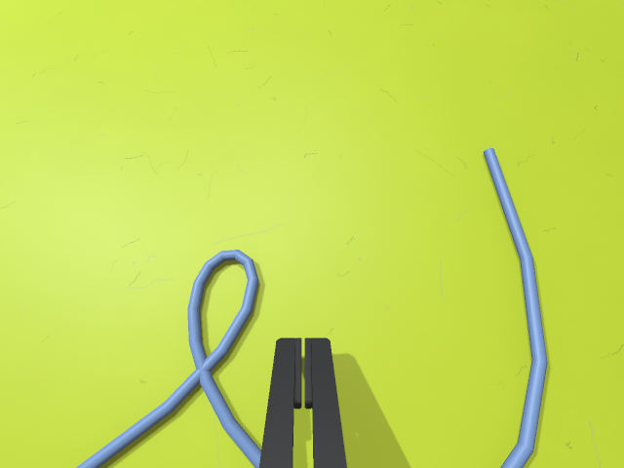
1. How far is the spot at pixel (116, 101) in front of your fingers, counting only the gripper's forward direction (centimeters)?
12cm ahead.
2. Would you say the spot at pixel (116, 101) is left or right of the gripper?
Looks like left.
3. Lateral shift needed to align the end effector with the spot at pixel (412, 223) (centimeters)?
5cm right, approximately.
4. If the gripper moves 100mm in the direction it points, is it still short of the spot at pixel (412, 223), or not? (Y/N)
N
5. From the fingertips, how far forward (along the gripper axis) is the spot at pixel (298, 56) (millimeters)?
It's 144mm.
